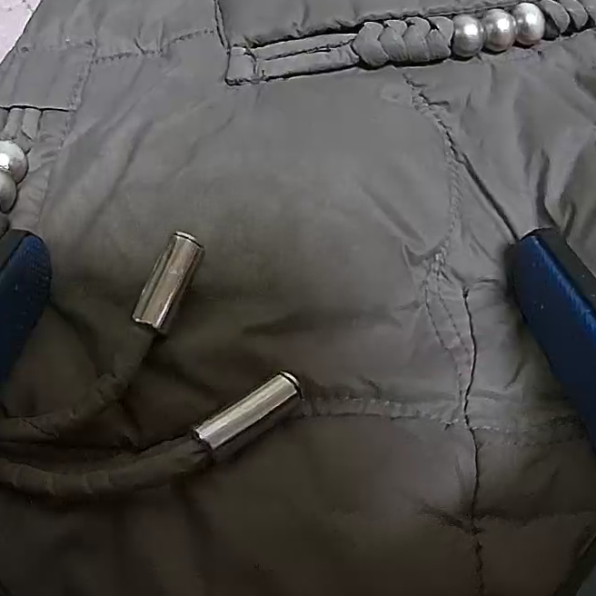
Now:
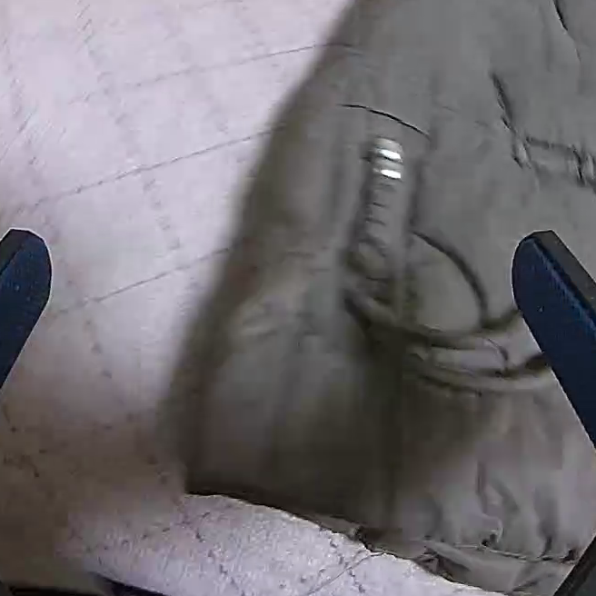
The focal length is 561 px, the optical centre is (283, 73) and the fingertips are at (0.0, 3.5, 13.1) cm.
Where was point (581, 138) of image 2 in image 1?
[354, 2]
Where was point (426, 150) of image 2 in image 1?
[66, 131]
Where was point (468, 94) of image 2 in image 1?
[157, 24]
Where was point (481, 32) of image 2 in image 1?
out of view
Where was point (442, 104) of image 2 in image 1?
[106, 55]
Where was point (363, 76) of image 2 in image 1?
[10, 68]
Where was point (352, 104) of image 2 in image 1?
out of view
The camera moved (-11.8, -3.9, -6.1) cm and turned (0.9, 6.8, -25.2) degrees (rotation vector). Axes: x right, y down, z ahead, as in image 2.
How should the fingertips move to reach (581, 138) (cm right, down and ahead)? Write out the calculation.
Same point in image 1: (354, 2)
Lens distortion: too large to triangulate
Depth ≈ 21.6 cm
Right of the camera ≈ 12.8 cm
Down from the camera ≈ 2.8 cm
Offset = (right, down, depth) − fingertips = (12.8, 2.8, 21.6) − (0.0, 3.5, 13.1) = (12.8, -0.7, 8.5) cm
Between the fingers? no
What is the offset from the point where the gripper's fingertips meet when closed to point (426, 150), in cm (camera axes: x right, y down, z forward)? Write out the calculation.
Same point in image 1: (66, 131)
Lens distortion: noticeable, but triangulation still works here
Corrected for the turn = (66, 131) rotated by (-0.9, -6.8, 25.2) degrees = (-19, 25)
Parallax in x = -19 − 426 = -445 px
Pixels from centre = -19 − 283 = -302 px
Depth = (focal length × move right − pixels from centre × move ahead) / parallax = (561 × (-11.8) − (-302) × (-6.1)) / (-445) = (-6619.8 − 1842.2) / (-445) = -8462 / (-445) = 19.0 cm
Right of the camera ≈ 5.0 cm
Down from the camera ≈ 2.7 cm
Offset = (right, down, depth) − fingertips = (5.0, 2.7, 19.0) − (0.0, 3.5, 13.1) = (5.0, -0.8, 5.9) cm
Between the fingers? no
